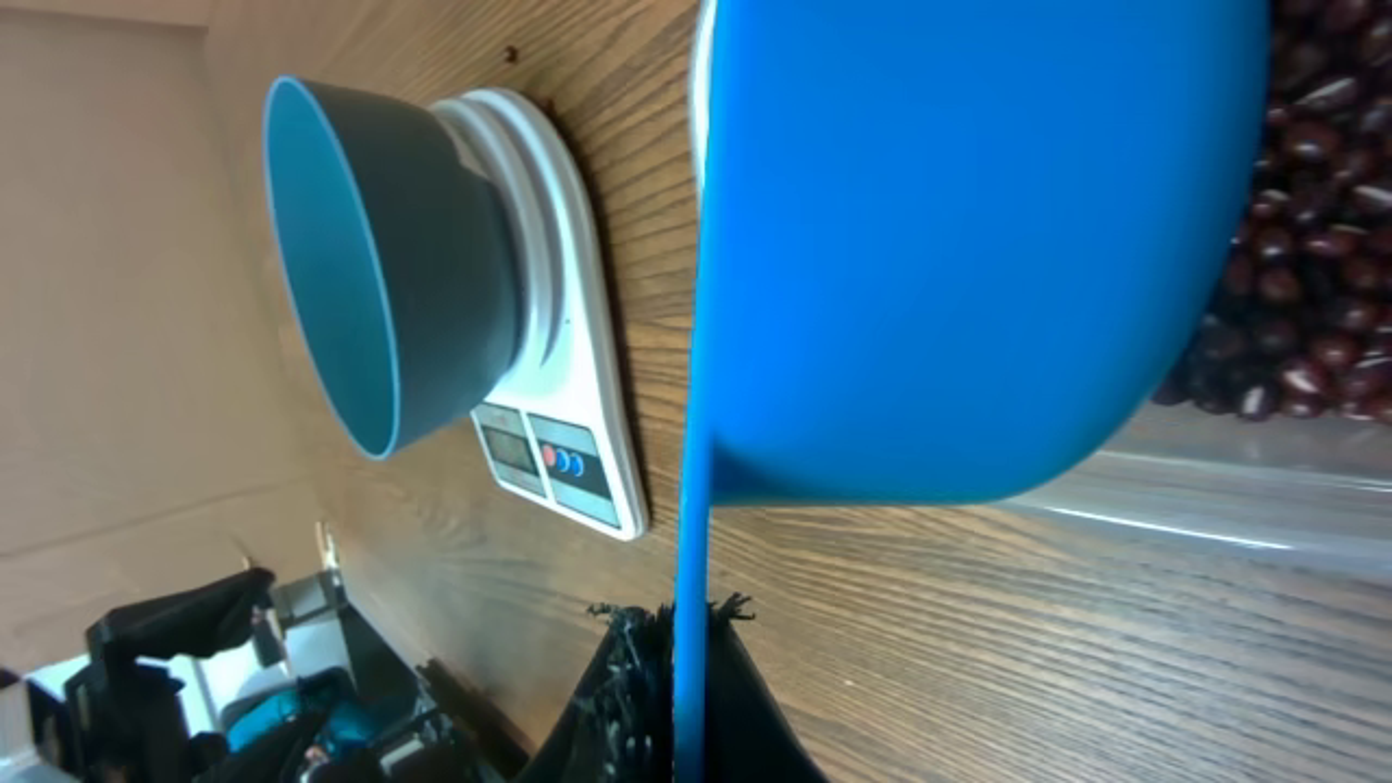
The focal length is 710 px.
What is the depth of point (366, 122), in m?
0.261
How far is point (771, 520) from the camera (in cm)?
27.9
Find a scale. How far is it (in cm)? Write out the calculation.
Position in the image: (549, 420)
Endpoints: (492, 89), (569, 515)
Size in pixels = sqrt((569 - 492)**2 + (515 - 89)**2) = 433 px
Actual size ~ 21.5 cm
Depth = focal length * actual size / size in pixels = 710 * 21.5 / 433 = 35.3 cm
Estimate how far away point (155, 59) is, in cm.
87.7
